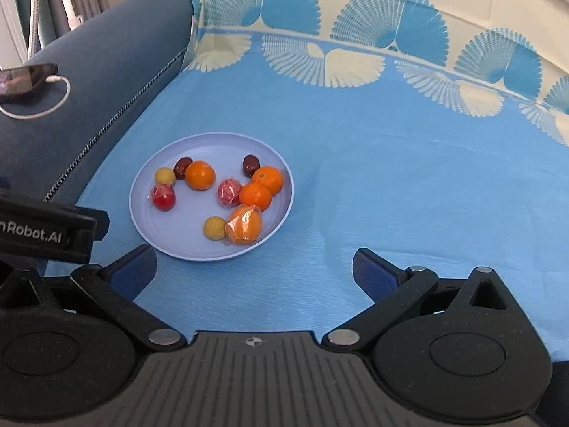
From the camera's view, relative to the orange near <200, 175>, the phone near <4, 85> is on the left.
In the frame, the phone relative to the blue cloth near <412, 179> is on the left.
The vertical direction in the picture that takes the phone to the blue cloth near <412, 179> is down.
